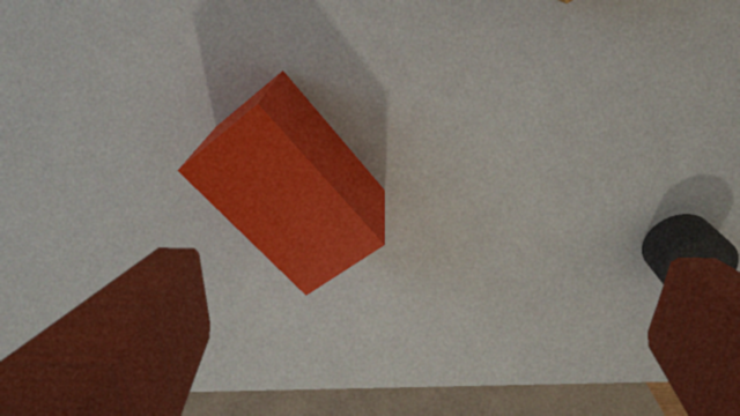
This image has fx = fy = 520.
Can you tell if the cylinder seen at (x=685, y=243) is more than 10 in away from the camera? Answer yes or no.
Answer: No.
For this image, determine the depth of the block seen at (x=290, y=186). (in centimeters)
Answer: 17.7 cm.
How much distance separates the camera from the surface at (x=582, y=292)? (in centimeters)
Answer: 24.9 cm.
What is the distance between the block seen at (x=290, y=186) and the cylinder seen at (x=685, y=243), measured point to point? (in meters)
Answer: 0.161 m.
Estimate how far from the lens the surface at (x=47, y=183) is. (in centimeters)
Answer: 22.9 cm.
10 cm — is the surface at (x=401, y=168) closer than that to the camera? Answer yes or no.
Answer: No.
